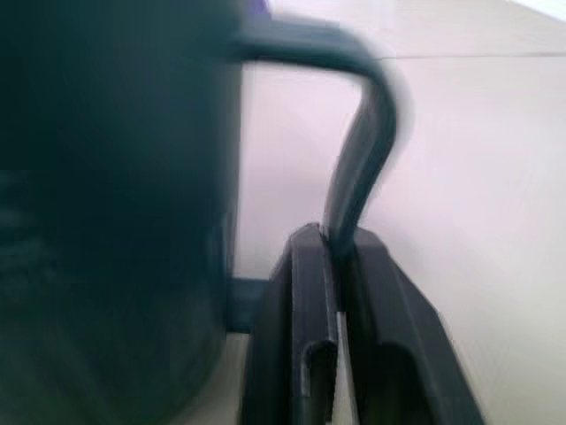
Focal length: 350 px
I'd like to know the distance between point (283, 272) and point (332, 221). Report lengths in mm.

15 millimeters

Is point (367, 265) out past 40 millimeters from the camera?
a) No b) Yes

b

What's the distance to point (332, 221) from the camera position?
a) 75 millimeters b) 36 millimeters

a

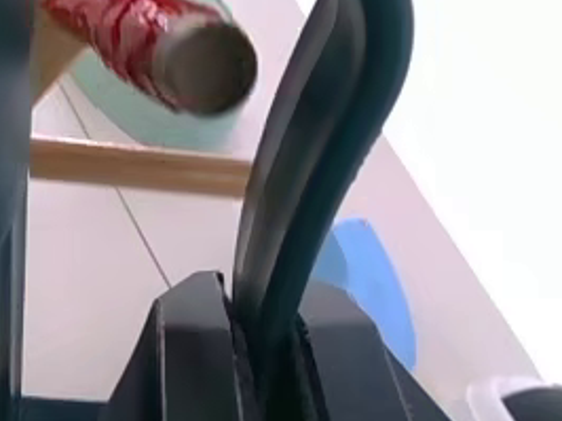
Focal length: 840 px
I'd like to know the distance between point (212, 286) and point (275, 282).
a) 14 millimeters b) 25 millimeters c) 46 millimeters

a

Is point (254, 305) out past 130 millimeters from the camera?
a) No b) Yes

a

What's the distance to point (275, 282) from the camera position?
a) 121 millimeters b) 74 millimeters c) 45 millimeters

b

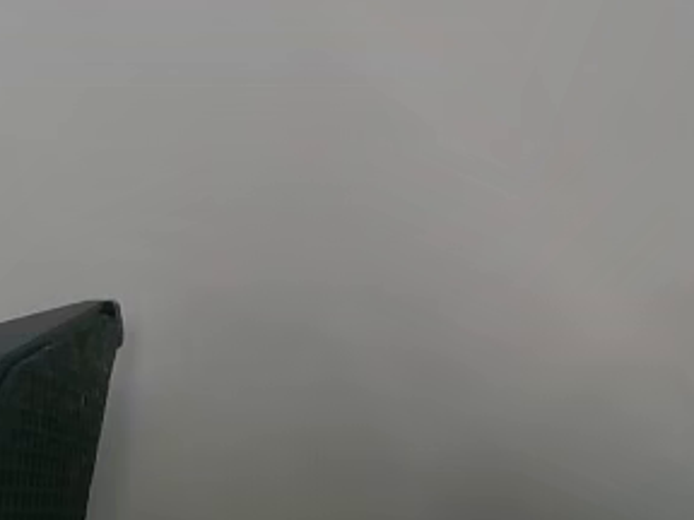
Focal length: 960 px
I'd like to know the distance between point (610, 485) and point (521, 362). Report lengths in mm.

18 millimeters

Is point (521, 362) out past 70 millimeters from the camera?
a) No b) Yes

b

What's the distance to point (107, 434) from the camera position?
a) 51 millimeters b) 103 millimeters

b

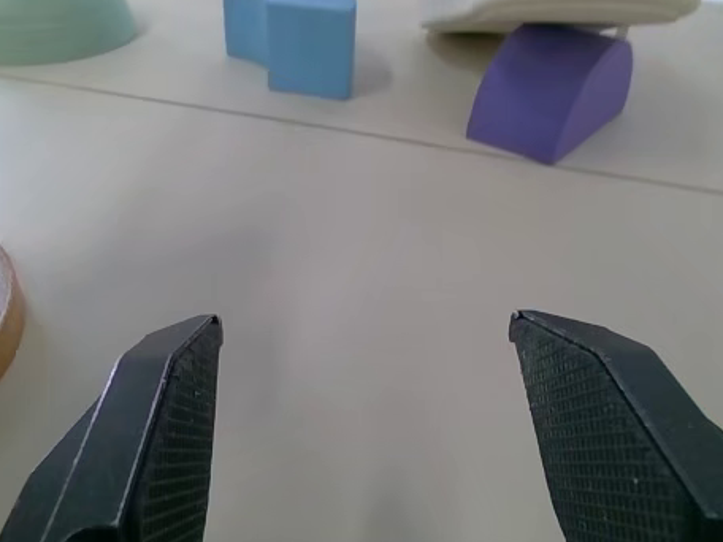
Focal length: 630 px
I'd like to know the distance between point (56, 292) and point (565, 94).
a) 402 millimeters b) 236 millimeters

b

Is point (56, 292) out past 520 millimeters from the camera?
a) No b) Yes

a

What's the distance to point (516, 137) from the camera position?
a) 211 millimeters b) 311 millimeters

b

